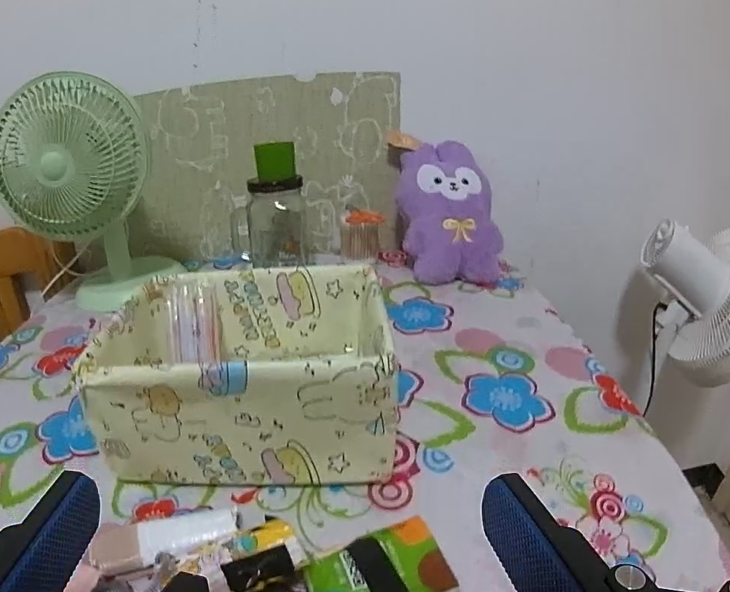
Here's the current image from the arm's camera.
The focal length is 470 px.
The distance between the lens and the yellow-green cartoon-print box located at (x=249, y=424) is 9.9 inches.
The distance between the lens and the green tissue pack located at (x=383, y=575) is 7.6 inches.
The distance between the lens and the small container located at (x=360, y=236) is 25.1 inches.
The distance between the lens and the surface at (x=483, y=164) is 27.3 inches.
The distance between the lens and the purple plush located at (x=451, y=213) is 23.3 inches.
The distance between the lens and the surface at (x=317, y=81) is 24.8 inches.
